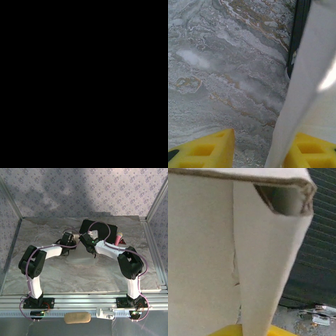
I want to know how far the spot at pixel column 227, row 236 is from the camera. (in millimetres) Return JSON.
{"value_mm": 122}

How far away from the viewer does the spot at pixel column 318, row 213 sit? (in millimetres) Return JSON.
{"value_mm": 160}

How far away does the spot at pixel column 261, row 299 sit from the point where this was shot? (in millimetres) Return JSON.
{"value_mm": 63}

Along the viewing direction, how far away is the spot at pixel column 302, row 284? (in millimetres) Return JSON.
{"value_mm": 147}

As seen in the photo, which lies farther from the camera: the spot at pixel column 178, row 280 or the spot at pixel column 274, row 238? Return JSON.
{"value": "spot at pixel column 178, row 280"}

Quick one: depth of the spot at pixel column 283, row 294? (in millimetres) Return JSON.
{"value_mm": 153}

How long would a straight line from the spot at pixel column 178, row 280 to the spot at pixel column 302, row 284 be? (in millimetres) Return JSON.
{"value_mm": 63}

